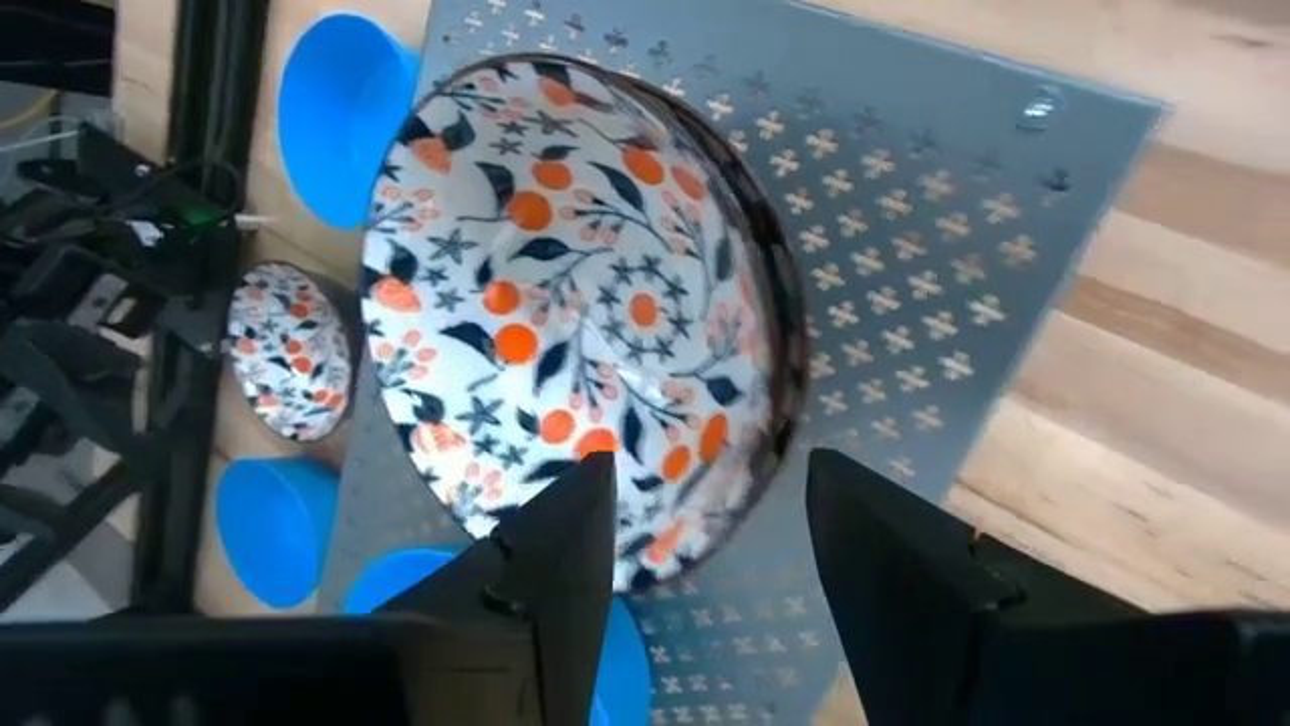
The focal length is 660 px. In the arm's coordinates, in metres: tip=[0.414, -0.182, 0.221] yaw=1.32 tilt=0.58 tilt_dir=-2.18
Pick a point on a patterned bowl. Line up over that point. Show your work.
Patterned bowl: pixel (585, 319)
Where the gripper would land: (788, 430)
Gap right in the image ≈ -0.072 m
Gap up in the image ≈ 0.018 m
Image right, in the arm's axes = (cos(yaw), sin(yaw)) = (cos(1.32), sin(1.32)) = (0.248, 0.969)
Image up, in the arm's axes = (-sin(yaw), cos(yaw)) = (-0.969, 0.248)
Move = gap right × image right + gap up × image up = -0.072 × (0.248, 0.969) + 0.018 × (-0.969, 0.248) = (-0.035, -0.065) m
New position = tip + move = (0.414, -0.182) + (-0.035, -0.065) = (0.379, -0.247) m
Distance to move = √((-0.035)² + (-0.065)²) = 0.074 m
Lined up before the move (within 0.02 m)? 0.074 ≥ 0.02, so no
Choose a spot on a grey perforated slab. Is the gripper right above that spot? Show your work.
Grey perforated slab: pixel (942, 158)
Where the gripper would land: (788, 430)
Gap right in the image ≈ 0.018 m
Gap up in the image ≈ 0.061 m
Image right, in the arm's axes = (cos(yaw), sin(yaw)) = (cos(1.32), sin(1.32)) = (0.248, 0.969)
Image up, in the arm's axes = (-sin(yaw), cos(yaw)) = (-0.969, 0.248)
Move = gap right × image right + gap up × image up = 0.018 × (0.248, 0.969) + 0.061 × (-0.969, 0.248) = (-0.055, 0.033) m
New position = tip + move = (0.414, -0.182) + (-0.055, 0.033) = (0.359, -0.149) m
Distance to move = √((-0.055)² + 0.033²) = 0.064 m
Lined up (within 0.02 m)? 0.064 ≥ 0.02, so no
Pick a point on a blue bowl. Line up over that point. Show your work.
Blue bowl: pixel (347, 89)
Where the gripper would land: (788, 430)
Gap right in the image ≈ -0.350 m
Gap up in the image ≈ 0.141 m
Image right, in the arm's axes = (cos(yaw), sin(yaw)) = (cos(1.32), sin(1.32)) = (0.248, 0.969)
Image up, in the arm's axes = (-sin(yaw), cos(yaw)) = (-0.969, 0.248)
Move = gap right × image right + gap up × image up = -0.350 × (0.248, 0.969) + 0.141 × (-0.969, 0.248) = (-0.223, -0.304) m
New position = tip + move = (0.414, -0.182) + (-0.223, -0.304) = (0.191, -0.486) m
Distance to move = √((-0.223)² + (-0.304)²) = 0.377 m
Lined up before the move (within 0.02 m)? 0.377 ≥ 0.02, so no
